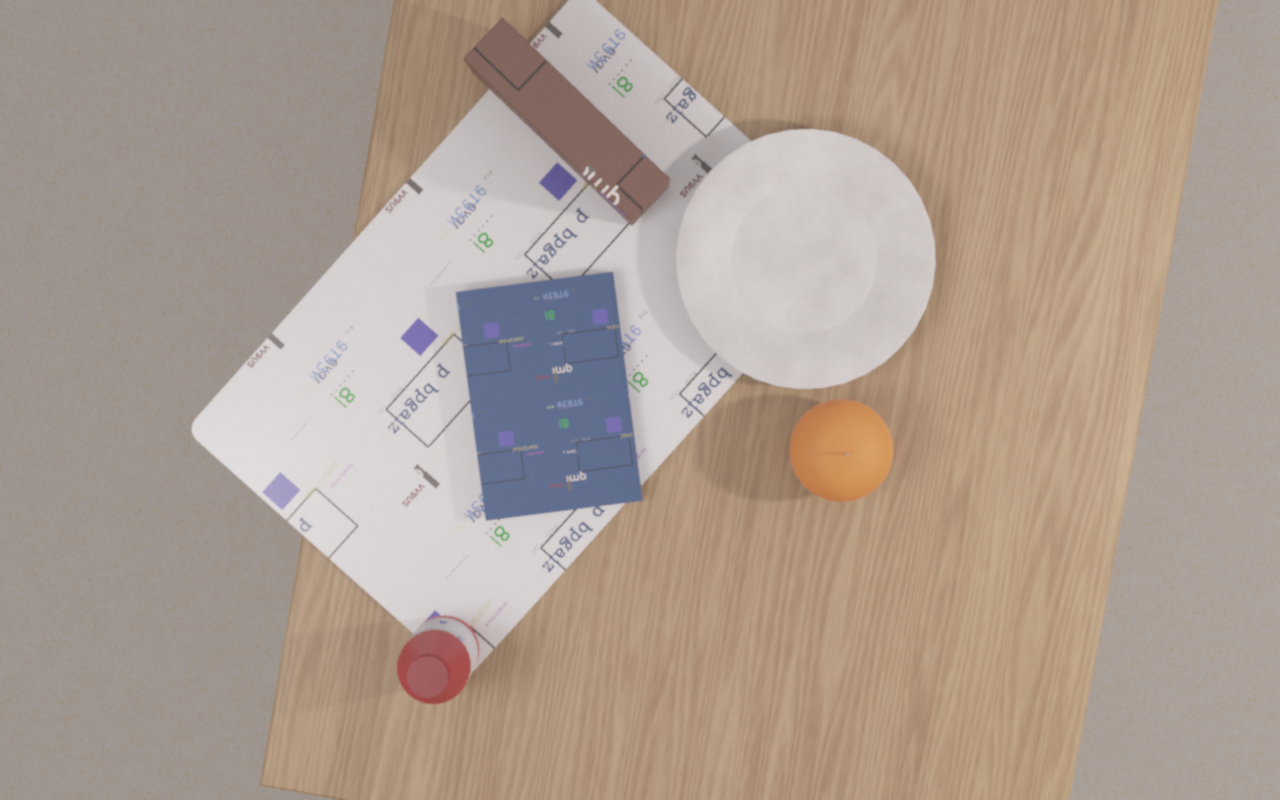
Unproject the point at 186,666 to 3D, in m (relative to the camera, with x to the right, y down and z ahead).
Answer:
(-0.500, 0.294, 2.230)

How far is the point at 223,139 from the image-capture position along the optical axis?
220.8 cm

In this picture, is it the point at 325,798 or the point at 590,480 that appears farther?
the point at 325,798

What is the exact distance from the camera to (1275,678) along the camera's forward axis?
7.298 ft

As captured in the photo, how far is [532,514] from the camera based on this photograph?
1.56 m

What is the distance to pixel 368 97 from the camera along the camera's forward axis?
2.21 meters

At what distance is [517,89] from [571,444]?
0.28 meters

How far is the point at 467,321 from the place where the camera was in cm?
155.8

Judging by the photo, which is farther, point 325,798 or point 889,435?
point 325,798

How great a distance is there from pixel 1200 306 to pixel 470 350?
99.0cm

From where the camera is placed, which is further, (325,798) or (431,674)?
(325,798)

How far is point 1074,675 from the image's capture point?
1584mm

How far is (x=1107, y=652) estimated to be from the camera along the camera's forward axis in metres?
2.22

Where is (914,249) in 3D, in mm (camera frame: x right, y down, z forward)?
(211, -116, 1553)

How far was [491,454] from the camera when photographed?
1562mm

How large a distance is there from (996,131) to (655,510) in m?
0.40

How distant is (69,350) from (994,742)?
3.767 ft

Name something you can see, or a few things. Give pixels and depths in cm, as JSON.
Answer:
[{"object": "box", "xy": [567, 121], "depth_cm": 147.5}, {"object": "book", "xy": [549, 396], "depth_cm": 156.0}]
